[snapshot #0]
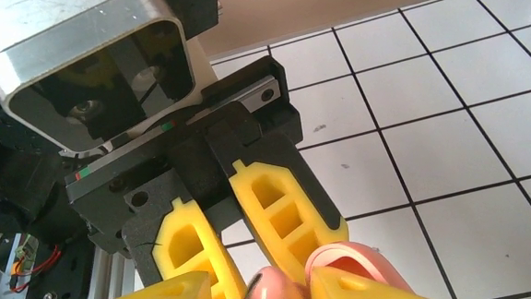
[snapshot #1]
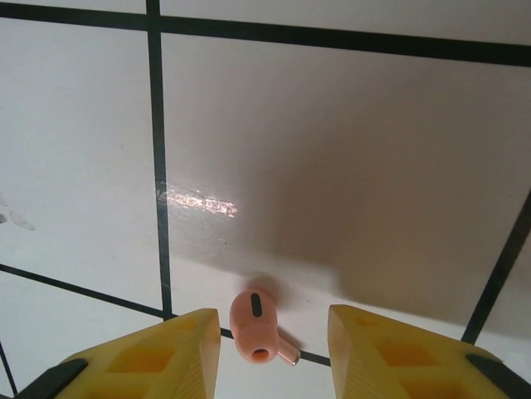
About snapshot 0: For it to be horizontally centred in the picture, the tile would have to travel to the left.
